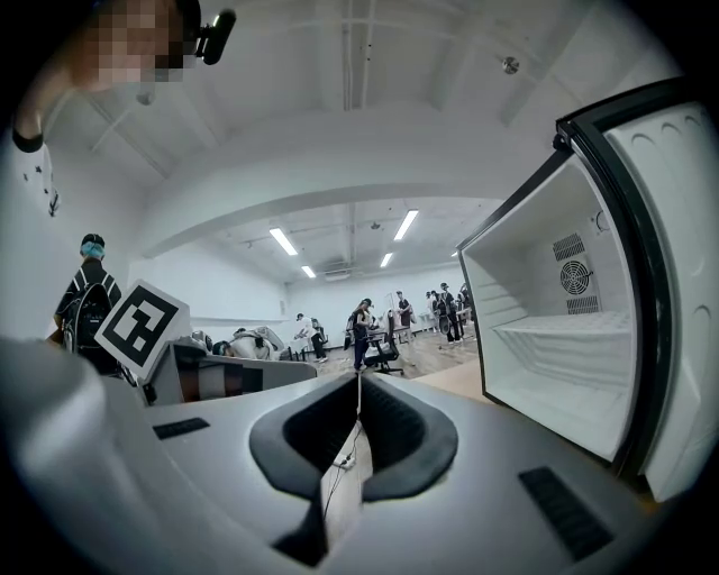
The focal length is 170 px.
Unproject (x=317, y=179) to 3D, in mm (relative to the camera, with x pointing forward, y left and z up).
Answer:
(1258, 363, 917)

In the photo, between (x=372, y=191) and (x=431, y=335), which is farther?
(x=431, y=335)

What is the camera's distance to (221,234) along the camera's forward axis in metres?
2.61

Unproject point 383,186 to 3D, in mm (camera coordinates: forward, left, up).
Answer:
(1328, -197, 873)

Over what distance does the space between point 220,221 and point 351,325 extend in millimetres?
2998

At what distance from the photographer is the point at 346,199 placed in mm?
1400

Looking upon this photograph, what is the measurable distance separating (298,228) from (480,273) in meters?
3.53

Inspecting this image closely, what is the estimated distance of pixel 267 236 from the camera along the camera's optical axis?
10.184 ft

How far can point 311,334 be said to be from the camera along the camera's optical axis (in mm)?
4404

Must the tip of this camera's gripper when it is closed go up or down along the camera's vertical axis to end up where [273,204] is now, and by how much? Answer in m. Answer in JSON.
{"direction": "up", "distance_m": 0.760}

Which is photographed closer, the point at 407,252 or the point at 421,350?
the point at 421,350

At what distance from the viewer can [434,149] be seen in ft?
4.55

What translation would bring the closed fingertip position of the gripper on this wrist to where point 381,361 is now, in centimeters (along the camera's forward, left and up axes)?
(228.8, -31.4, -102.7)

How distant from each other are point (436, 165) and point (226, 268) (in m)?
3.86

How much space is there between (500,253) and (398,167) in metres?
1.35

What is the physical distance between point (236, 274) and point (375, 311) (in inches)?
142.91

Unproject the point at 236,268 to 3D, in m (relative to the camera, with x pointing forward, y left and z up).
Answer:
(3.185, 2.684, 0.420)

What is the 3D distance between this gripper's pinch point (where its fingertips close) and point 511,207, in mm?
362

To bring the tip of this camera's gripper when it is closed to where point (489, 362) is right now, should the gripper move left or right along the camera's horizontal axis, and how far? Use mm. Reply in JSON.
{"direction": "right", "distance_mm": 354}

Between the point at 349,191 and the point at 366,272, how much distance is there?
3650 mm

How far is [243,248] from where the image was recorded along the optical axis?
10.558 ft

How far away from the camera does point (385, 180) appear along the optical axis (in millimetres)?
1299

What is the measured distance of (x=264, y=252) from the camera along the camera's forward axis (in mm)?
3543

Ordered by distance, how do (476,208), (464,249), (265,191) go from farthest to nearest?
(476,208), (265,191), (464,249)

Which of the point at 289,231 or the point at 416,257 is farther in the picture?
the point at 416,257

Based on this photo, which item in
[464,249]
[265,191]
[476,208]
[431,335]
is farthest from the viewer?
[431,335]

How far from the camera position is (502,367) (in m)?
0.36
